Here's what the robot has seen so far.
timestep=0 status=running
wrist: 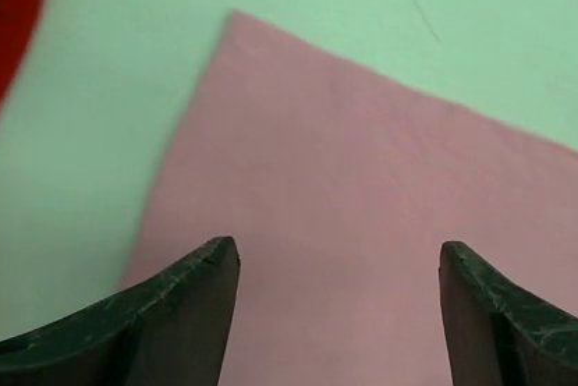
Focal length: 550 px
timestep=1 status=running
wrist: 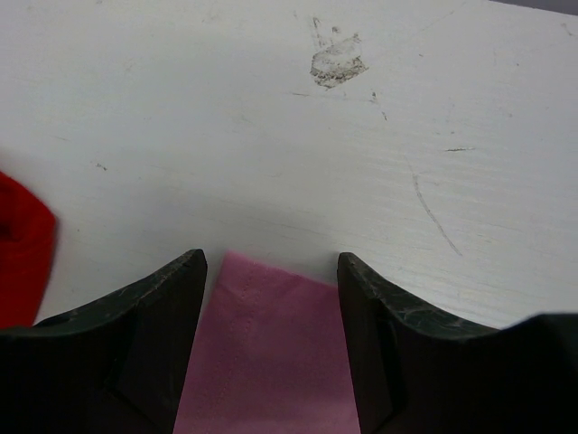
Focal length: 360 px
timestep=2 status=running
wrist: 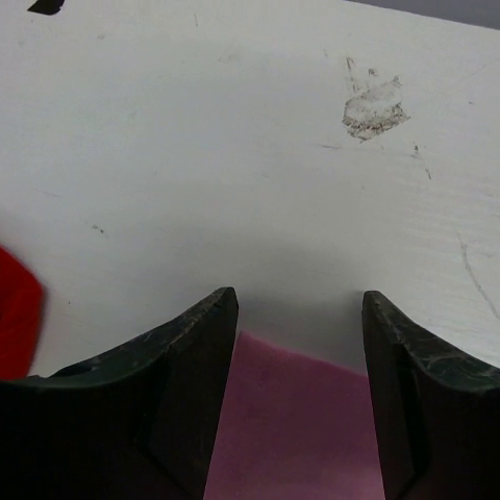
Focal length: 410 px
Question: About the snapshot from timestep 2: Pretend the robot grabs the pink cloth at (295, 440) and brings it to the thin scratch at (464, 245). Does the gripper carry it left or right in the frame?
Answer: right

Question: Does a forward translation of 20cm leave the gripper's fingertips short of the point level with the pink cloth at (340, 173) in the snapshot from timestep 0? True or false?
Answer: False

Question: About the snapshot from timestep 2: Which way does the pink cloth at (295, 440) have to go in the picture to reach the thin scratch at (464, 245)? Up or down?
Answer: up

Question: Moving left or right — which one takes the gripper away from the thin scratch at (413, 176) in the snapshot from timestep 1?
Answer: left

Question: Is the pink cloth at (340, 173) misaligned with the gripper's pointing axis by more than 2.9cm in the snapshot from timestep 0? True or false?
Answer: True

